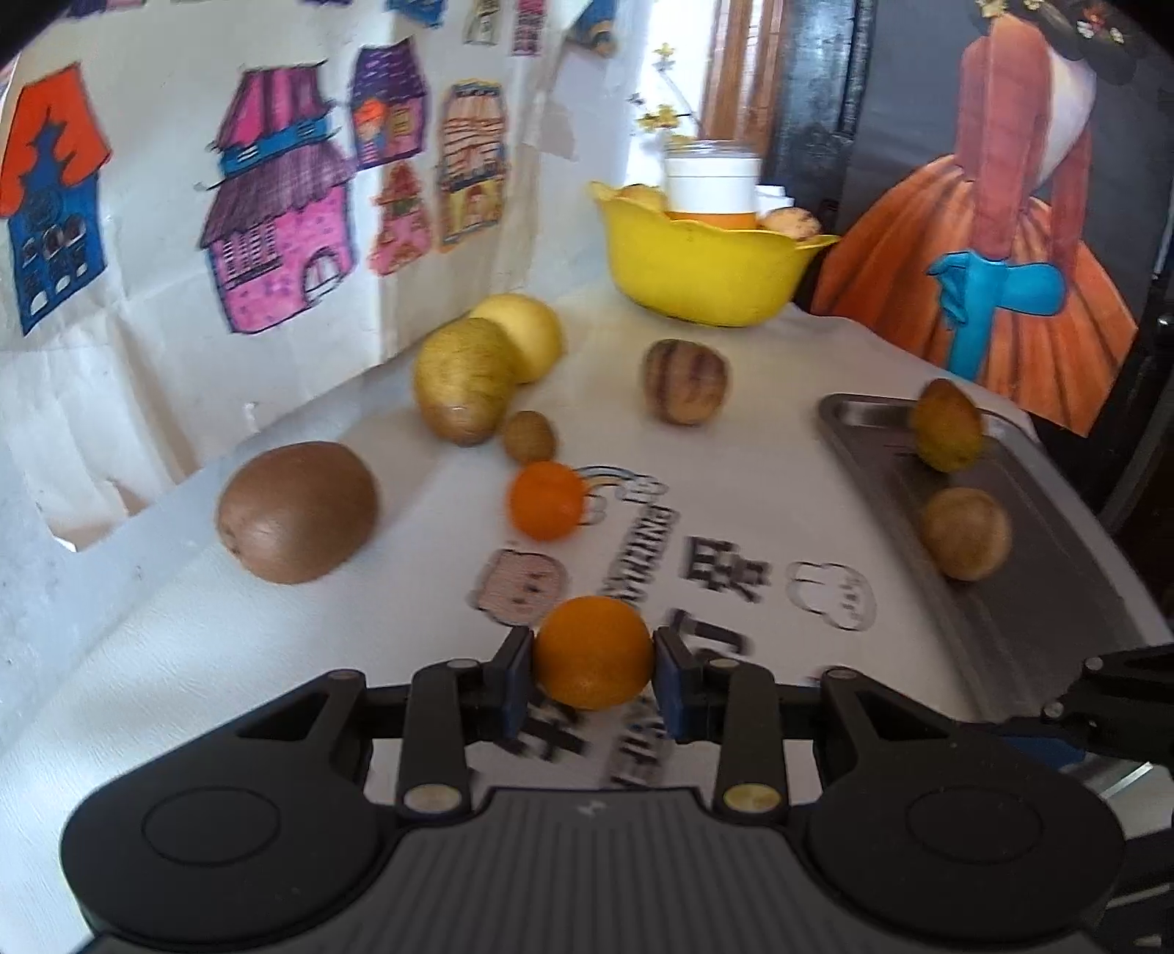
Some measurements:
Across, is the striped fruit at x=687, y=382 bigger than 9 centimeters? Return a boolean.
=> False
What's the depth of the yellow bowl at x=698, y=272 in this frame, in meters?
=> 0.384 meters.
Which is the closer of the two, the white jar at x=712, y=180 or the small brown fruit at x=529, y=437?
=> The small brown fruit.
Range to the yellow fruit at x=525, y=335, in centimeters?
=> 29.2 centimeters.
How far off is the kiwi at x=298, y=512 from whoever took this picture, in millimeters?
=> 163 millimeters.
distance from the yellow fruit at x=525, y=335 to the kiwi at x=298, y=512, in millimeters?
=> 173 millimeters.
